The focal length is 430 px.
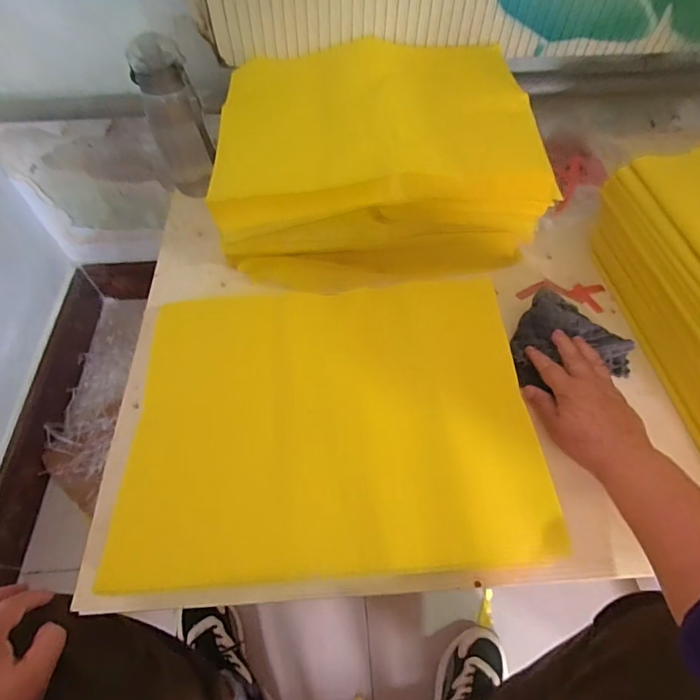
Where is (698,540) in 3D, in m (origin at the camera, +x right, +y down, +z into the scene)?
(0.231, 0.126, 0.284)

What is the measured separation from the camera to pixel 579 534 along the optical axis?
15.03 inches

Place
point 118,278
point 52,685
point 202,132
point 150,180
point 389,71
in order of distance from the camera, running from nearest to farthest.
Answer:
point 52,685
point 389,71
point 202,132
point 150,180
point 118,278

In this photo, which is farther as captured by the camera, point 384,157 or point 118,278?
point 118,278

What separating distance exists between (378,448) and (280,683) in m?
0.55

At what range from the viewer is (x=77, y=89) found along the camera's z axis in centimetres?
67.9

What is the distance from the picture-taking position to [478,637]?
0.66 m

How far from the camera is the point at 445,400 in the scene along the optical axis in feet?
1.31

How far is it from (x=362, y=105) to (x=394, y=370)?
0.32m

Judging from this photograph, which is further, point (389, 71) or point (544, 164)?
point (389, 71)

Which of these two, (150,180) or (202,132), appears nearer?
(202,132)

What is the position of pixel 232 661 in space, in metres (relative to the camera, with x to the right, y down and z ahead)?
(-0.169, 0.449, 0.615)

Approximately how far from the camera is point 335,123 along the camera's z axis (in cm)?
48.7

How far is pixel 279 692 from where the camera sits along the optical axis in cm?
66.6

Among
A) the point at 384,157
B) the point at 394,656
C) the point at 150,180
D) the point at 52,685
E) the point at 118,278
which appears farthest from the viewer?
the point at 118,278

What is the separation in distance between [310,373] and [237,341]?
8.2cm

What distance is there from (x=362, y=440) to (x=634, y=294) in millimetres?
355

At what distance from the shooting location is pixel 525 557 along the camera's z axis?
32.4 centimetres

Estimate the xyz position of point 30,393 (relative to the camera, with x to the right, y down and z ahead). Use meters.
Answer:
(-0.619, 0.084, 0.828)

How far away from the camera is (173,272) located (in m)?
0.56

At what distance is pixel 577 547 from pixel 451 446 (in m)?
0.15

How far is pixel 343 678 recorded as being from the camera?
2.227ft

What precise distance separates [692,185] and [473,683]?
2.162ft
